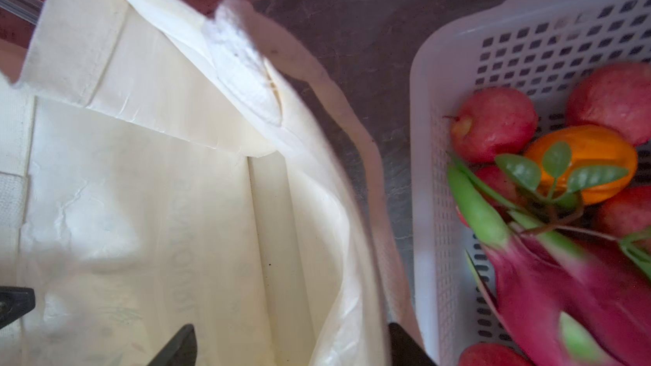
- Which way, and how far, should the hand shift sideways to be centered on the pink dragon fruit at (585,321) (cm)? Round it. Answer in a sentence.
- The off-center distance of the pink dragon fruit at (585,321) from the gripper centerline is 18 cm to the right.
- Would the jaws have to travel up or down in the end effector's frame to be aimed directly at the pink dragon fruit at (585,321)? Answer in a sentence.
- For pointing at the pink dragon fruit at (585,321), the required vertical shift in the tool frame is down.
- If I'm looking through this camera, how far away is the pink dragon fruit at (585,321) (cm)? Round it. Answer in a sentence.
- The distance between the lens and the pink dragon fruit at (585,321) is 16 cm.
